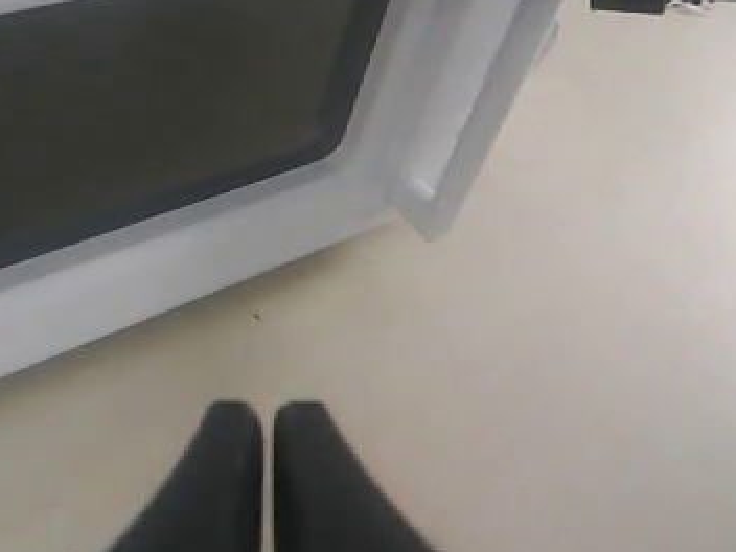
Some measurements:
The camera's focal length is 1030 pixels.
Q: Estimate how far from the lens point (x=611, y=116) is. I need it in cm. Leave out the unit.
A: 70.9
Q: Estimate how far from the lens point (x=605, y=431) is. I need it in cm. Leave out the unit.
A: 52.1
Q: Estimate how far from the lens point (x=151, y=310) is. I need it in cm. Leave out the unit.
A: 48.7
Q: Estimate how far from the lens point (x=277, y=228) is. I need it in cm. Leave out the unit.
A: 51.1
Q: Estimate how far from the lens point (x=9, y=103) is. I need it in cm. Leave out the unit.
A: 32.5
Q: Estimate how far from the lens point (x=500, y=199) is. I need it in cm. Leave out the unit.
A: 62.1
